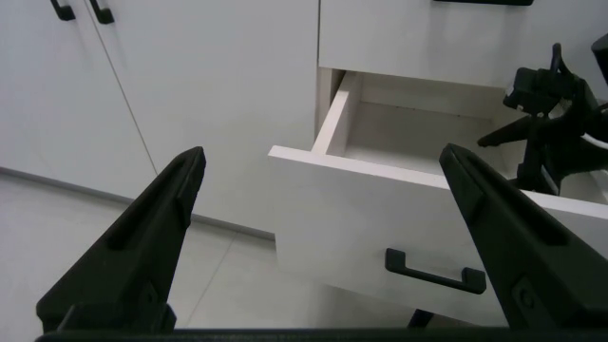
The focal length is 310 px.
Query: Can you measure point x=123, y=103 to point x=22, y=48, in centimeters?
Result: about 20.9 cm
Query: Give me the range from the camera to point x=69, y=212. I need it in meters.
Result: about 0.908 m
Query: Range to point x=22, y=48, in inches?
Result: about 23.7 in
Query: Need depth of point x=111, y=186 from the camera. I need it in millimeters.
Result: about 802 mm
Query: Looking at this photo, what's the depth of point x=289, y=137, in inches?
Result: about 21.7 in
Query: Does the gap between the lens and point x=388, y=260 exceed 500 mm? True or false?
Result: false
